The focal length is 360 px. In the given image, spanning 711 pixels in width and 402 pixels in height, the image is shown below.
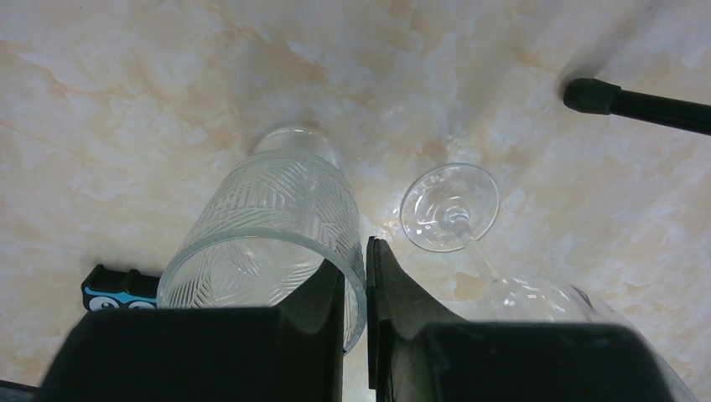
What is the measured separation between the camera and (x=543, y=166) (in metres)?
0.238

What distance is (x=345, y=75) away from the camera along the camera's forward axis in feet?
0.644

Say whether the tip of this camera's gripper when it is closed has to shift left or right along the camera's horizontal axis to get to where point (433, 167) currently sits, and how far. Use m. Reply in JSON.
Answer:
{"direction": "right", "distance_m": 0.045}

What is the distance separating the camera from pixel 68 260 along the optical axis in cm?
23.4

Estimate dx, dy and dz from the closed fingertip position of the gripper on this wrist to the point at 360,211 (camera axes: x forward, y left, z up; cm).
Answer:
(9.0, 0.0, 1.2)

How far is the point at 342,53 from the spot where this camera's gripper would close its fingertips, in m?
0.106

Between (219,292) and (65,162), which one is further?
(65,162)

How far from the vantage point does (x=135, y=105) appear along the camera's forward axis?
0.631 feet

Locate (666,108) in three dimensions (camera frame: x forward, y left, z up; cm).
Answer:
(17.7, -15.1, 4.6)

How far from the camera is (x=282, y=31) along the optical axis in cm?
18.3

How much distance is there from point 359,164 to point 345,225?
96 millimetres

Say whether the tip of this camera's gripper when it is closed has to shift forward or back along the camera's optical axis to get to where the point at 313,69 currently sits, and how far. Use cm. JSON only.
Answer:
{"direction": "forward", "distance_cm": 4.4}

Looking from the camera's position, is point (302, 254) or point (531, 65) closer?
point (302, 254)

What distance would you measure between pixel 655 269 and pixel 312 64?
0.318 meters

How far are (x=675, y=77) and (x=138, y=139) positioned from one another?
318mm

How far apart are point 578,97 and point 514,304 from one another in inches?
6.59

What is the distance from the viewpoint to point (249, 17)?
17.8 centimetres

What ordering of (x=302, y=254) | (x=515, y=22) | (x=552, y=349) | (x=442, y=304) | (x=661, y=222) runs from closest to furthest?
(x=552, y=349) < (x=442, y=304) < (x=302, y=254) < (x=515, y=22) < (x=661, y=222)

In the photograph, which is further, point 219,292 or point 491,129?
point 491,129

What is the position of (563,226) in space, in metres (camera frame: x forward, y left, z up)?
(0.264, -0.148, -0.019)

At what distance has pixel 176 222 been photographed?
229mm

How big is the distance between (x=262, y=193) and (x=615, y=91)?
0.190m

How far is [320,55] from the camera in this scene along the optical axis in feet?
0.624

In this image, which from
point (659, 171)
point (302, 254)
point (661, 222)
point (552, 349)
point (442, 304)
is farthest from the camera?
point (661, 222)

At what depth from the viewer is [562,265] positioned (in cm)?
28.4

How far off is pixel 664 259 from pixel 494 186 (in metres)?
0.177

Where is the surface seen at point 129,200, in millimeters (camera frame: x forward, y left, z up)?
(219, 141, 0)
